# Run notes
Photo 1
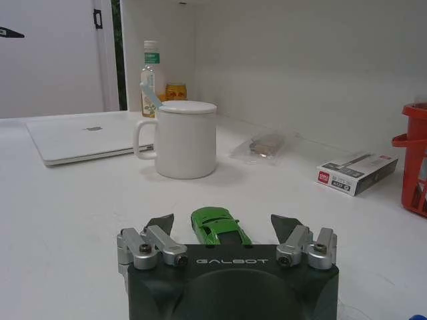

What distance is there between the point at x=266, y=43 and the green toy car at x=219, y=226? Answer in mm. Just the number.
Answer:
545
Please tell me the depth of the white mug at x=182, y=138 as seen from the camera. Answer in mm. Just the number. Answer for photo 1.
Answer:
343
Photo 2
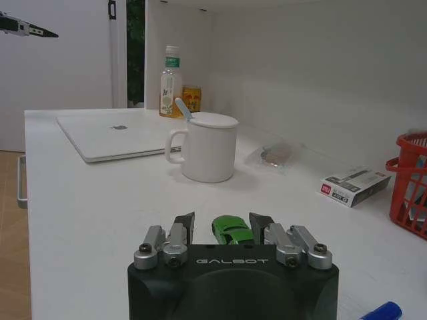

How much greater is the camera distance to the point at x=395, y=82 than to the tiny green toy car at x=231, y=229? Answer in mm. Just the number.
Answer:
192
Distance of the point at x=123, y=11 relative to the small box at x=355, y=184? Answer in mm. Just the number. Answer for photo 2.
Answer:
2199
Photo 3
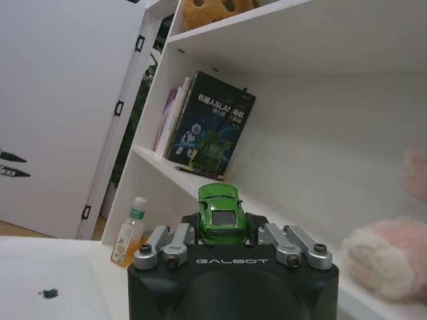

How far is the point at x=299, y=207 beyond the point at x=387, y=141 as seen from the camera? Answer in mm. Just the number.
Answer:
112
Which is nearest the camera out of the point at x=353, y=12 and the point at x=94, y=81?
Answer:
point at x=353, y=12
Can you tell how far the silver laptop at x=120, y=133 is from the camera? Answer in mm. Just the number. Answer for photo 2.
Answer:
564
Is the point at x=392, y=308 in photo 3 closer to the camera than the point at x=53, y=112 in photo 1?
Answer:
yes
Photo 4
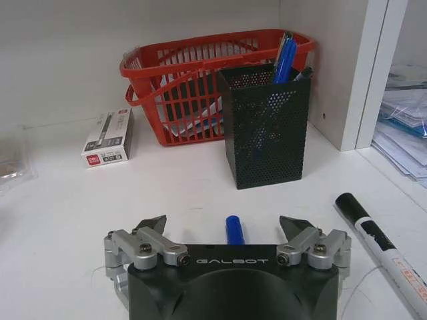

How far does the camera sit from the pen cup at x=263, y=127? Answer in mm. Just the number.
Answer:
244
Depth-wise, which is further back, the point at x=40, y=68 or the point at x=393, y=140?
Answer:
point at x=40, y=68
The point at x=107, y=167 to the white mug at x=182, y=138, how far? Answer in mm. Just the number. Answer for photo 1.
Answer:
134
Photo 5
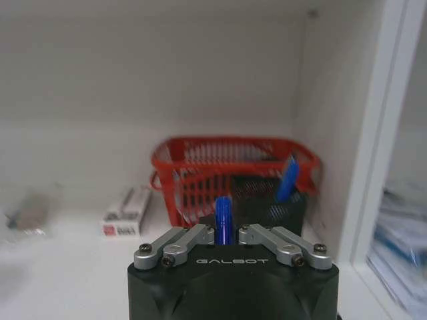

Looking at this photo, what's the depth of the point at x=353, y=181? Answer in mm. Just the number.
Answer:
299
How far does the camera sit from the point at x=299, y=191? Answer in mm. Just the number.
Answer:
285
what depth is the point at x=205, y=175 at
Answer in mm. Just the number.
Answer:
353
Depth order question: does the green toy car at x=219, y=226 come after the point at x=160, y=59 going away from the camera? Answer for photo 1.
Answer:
no
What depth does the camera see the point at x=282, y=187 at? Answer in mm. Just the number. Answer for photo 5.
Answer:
307
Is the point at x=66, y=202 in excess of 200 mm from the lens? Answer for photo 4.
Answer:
yes
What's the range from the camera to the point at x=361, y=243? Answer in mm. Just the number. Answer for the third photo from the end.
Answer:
257
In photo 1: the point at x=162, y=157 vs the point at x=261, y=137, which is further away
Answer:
point at x=261, y=137
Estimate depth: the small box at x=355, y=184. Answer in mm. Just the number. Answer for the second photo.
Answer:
419
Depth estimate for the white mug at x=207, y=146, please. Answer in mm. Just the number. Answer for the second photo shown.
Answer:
399
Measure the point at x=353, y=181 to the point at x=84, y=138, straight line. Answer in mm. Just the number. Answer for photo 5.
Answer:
483
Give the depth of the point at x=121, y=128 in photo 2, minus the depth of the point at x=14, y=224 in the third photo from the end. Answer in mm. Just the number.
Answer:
-1492
